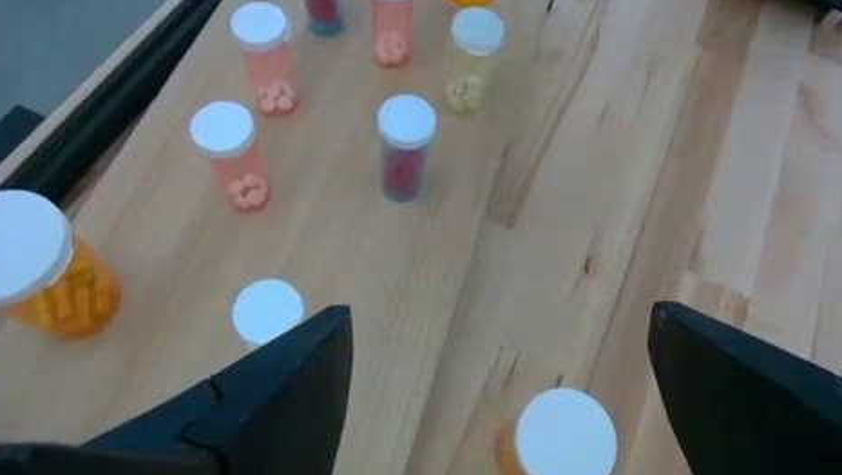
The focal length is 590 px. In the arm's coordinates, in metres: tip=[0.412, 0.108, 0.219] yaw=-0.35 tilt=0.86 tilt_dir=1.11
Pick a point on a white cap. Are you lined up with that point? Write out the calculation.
White cap: pixel (0, 242)
Going straight down, the gripper lands at: (414, 472)
Offset right in the picture ≈ -0.166 m
Offset up in the picture ≈ 0.064 m
Picture right, in the arm's axes = (cos(yaw), sin(yaw)) = (cos(-0.35), sin(-0.35)) = (0.939, -0.343)
Picture up, in the arm's axes = (-sin(yaw), cos(yaw)) = (0.343, 0.939)
Move = offset right × picture right + offset up × picture up = -0.166 × (0.939, -0.343) + 0.064 × (0.343, 0.939) = (-0.134, 0.117) m
New position = tip + move = (0.412, 0.108) + (-0.134, 0.117) = (0.278, 0.225) m
Distance to move = √((-0.134)² + 0.117²) = 0.178 m
Lined up (within 0.02 m)? 0.178 ≥ 0.02, so no
